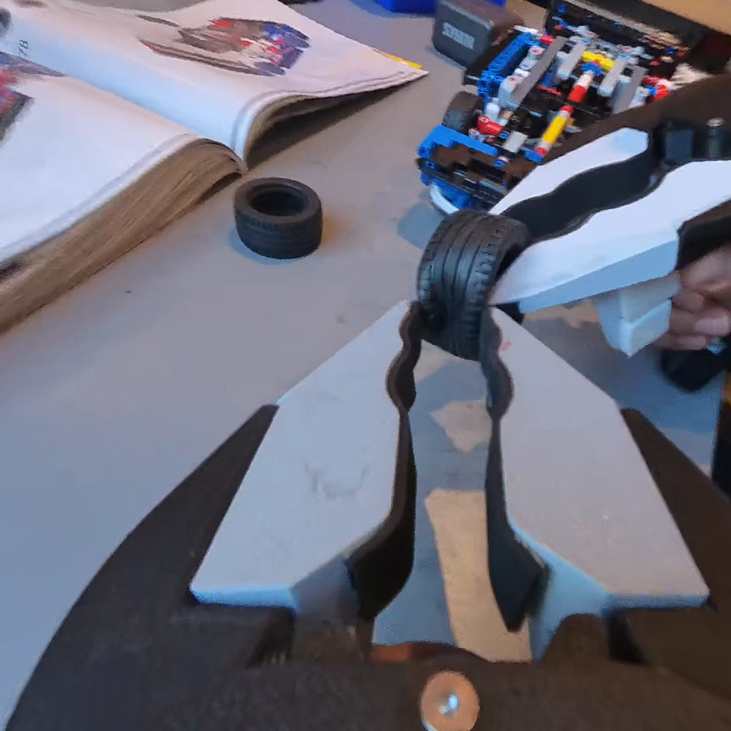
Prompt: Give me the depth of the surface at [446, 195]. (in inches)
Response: About 11.2 inches.

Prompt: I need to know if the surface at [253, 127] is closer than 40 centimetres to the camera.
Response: Yes.

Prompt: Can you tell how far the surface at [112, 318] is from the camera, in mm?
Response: About 235 millimetres.

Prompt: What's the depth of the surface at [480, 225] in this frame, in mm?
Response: About 140 millimetres.

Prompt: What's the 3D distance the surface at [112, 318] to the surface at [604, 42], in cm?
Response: About 41.1 centimetres.

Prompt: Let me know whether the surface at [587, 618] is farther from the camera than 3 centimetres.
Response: Yes.

